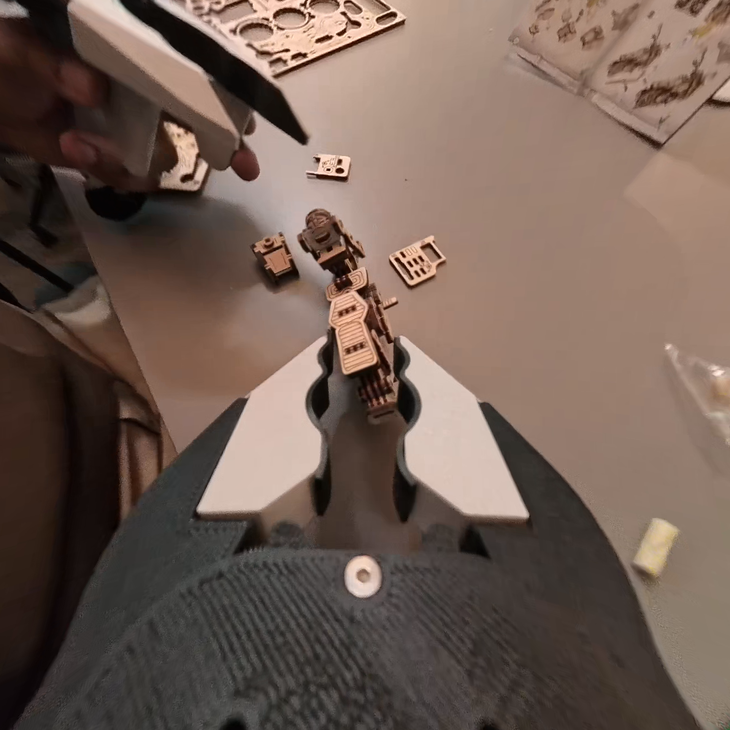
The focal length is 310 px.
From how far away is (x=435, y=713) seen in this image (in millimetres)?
38

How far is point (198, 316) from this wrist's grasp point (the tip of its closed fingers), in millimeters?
117

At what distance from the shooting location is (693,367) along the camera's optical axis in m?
0.19

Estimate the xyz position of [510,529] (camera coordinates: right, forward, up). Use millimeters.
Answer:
(29, 61, -33)

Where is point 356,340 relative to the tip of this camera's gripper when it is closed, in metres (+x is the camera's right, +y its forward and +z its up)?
(-0.004, -0.024, -0.004)

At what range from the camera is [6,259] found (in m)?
1.09

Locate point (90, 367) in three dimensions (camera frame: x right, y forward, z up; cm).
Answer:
(-20.3, 22.7, -0.2)

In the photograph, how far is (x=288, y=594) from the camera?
4.8 centimetres

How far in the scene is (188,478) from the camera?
0.228 feet

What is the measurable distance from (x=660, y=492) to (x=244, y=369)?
0.24m

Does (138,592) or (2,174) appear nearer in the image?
(138,592)

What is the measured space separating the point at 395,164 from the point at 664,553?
11.58 inches

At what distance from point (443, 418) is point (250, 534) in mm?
55

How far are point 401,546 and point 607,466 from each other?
0.394 feet

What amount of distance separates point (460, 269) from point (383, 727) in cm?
21.7

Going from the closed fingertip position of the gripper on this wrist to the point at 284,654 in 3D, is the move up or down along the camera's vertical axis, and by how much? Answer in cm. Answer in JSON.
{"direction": "down", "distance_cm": 5.4}

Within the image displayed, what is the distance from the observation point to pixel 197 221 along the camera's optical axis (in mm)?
223

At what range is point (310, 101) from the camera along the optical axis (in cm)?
27.1

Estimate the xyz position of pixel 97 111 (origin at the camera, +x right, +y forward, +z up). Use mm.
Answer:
(-134, 154, 127)

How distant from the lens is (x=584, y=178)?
24.5 centimetres

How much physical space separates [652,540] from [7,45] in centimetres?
37.4

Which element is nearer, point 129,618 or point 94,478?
point 129,618

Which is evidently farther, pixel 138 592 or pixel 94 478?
pixel 94 478

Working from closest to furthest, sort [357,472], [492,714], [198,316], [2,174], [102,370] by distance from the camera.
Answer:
[492,714], [357,472], [198,316], [102,370], [2,174]

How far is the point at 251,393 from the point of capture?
96 millimetres

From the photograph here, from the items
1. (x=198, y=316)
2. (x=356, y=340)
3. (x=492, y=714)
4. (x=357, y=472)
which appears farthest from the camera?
(x=198, y=316)

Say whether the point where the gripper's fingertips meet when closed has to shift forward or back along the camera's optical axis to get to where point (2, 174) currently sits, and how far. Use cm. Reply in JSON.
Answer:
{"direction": "forward", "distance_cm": 101.3}
